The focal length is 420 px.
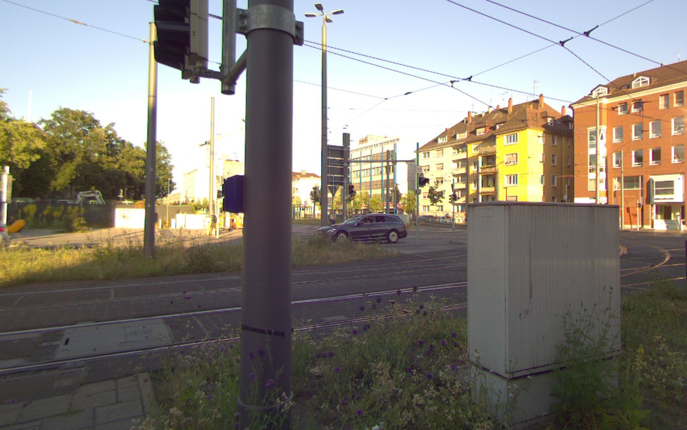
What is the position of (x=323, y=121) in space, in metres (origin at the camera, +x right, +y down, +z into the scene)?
(-1.33, -5.87, 27.65)

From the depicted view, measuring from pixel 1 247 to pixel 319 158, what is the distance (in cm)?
1783

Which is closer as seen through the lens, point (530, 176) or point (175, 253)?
point (175, 253)

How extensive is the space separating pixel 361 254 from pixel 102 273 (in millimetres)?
7412

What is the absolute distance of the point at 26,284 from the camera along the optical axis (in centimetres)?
813

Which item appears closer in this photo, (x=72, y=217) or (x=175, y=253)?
(x=175, y=253)

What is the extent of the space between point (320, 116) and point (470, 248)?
25.7 m

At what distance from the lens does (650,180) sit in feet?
169

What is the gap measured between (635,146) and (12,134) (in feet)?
244

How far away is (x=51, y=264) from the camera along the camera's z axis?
33.2 feet

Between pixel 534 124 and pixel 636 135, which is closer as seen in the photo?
pixel 636 135

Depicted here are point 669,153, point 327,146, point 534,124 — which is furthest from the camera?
point 534,124

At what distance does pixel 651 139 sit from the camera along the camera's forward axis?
51712 millimetres

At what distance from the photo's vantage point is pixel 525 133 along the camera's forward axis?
66.0m

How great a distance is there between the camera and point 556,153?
69.7 metres

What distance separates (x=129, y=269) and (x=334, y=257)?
5.42m

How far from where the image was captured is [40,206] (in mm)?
39302

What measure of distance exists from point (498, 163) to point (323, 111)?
166 ft

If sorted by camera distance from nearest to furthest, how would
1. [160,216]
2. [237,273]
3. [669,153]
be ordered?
[237,273] < [160,216] < [669,153]

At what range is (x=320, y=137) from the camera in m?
27.6

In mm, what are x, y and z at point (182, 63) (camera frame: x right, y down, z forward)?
(-1215, -1097, 3195)

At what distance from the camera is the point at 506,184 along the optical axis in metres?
68.9

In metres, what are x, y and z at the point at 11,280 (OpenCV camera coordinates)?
(-6.41, 1.22, 8.38)
